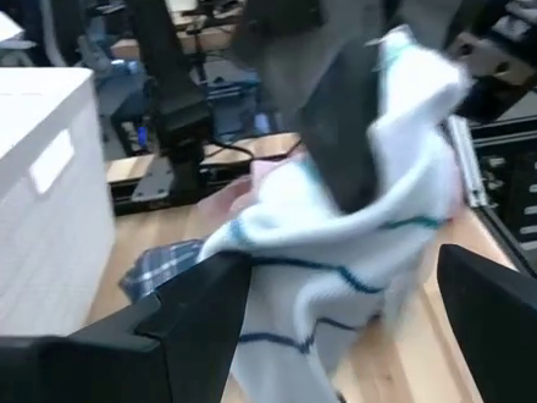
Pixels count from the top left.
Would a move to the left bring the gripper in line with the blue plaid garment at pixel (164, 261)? yes
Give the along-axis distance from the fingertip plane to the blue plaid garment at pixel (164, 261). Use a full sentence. For the fingertips to be even with the blue plaid garment at pixel (164, 261), the arm must advance 20.0cm.
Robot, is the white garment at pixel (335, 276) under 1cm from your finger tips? no
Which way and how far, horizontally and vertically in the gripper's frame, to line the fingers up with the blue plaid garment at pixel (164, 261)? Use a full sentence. The alignment correction needed for the blue plaid garment at pixel (164, 261) in the gripper's frame is 13.5cm to the left and 11.4cm down.
